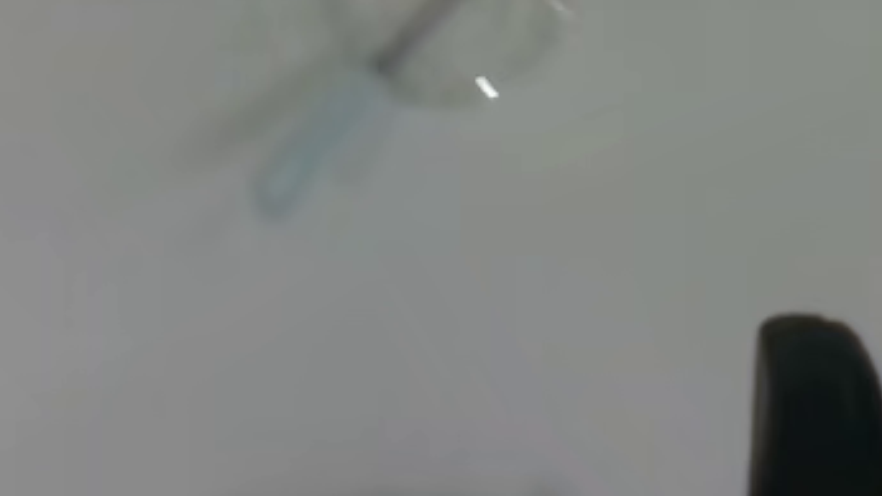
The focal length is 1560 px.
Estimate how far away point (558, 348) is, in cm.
55.3
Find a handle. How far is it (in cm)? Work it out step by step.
Location: (328, 126)
Endpoints: (260, 206), (374, 72)
Apparent size = √((374 − 260)² + (206 − 72)²) = 176 px
Actual size ≈ 6.4 cm
Distance = focal length × actual size ÷ apparent size = 1560 × 6.4 ÷ 176 = 56.7 cm
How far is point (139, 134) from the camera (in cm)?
56.3
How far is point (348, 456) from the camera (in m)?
0.538
